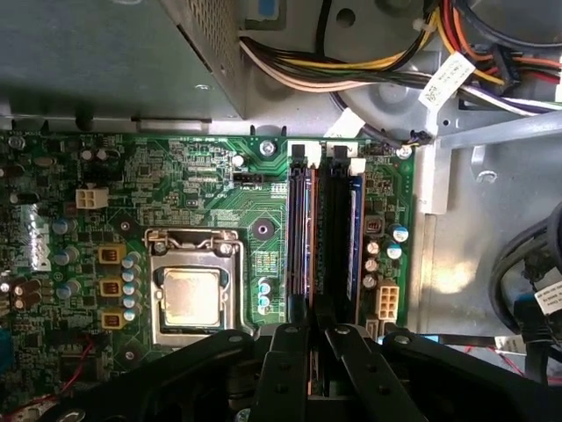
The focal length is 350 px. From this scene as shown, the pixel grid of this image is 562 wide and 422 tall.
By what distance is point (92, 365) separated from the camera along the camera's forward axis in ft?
0.65

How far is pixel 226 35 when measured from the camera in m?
0.12

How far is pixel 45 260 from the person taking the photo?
0.626ft

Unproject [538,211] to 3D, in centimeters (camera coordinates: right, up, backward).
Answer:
(15.4, 0.2, -20.6)

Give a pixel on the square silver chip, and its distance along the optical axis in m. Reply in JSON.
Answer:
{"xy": [189, 295], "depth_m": 0.189}

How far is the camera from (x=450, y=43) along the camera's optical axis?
14.8 centimetres

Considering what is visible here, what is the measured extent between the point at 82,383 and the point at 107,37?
20.1 centimetres

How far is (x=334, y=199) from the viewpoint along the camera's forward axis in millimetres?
172

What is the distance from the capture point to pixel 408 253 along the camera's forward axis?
0.657 ft

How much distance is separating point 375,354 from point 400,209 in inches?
4.19

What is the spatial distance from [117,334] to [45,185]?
9.1 centimetres

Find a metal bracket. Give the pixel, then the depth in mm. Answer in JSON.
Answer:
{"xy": [430, 175], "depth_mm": 191}

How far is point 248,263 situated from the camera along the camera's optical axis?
0.627 feet

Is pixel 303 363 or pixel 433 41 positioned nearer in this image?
pixel 303 363

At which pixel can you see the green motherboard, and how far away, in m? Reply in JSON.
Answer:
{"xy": [201, 184], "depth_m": 0.186}

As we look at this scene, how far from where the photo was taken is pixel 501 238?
0.682 ft

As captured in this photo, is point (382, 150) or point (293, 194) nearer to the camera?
point (293, 194)

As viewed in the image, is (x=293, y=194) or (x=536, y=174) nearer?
(x=293, y=194)

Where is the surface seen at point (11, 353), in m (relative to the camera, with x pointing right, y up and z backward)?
(-0.155, -0.080, -0.197)

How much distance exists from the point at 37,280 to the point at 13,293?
1.5cm
